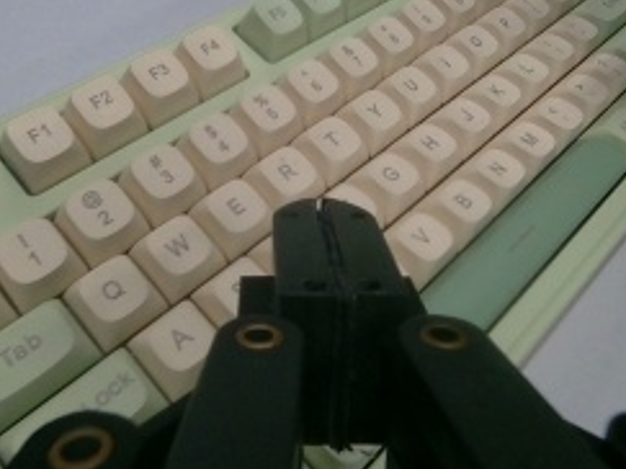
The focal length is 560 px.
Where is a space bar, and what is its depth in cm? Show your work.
Position in the image: (485, 277)
Opposite edges: (506, 208), (553, 256)
Apparent size = √((553 − 506)² + (256 − 208)²) = 67 px
Actual size ≈ 1.8 cm
Depth = focal length × actual size ÷ apparent size = 560 × 1.8 ÷ 67 = 15.0 cm
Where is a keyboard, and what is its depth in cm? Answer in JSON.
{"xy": [444, 86], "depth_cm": 18.6}
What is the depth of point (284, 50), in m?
0.184
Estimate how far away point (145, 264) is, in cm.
13.6
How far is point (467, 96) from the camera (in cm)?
18.6
